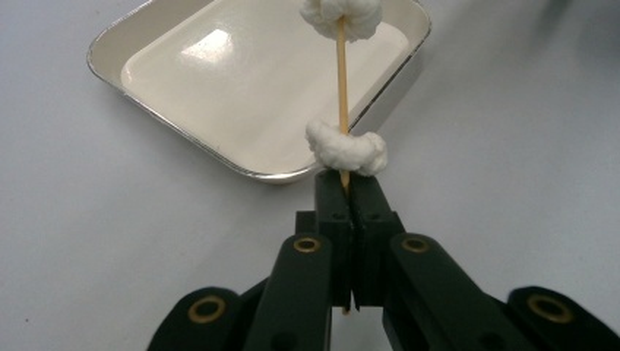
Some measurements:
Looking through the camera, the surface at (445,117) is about 6.6 in away.
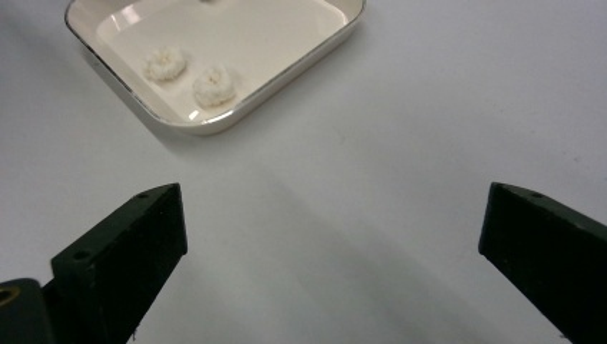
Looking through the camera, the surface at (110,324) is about 2.3 in away.
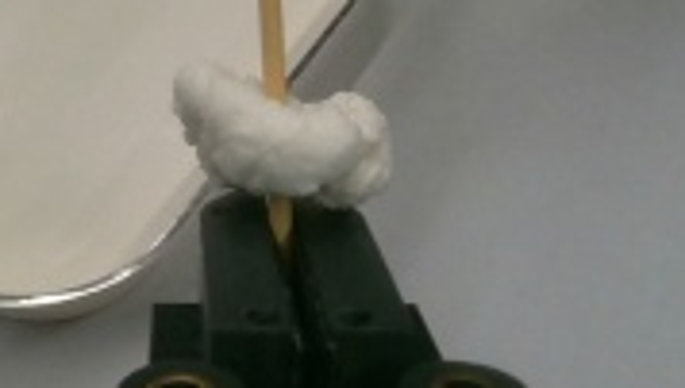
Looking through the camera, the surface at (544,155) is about 7.6 in away.
